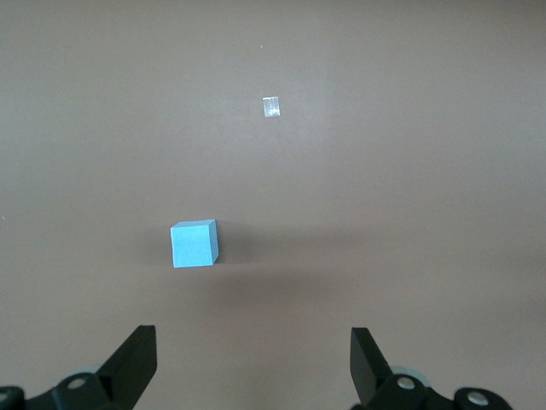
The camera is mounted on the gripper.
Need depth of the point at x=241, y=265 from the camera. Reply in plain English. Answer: Close to 559 mm.
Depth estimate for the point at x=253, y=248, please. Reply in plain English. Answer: Somewhere near 555 mm.
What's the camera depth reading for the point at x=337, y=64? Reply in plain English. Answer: Roughly 513 mm.
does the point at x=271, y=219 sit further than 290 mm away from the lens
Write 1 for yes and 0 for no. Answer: 1
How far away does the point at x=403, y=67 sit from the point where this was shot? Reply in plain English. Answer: Somewhere near 515 mm.
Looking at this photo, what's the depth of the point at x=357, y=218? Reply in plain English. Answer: The camera is 551 mm from the point at x=357, y=218.
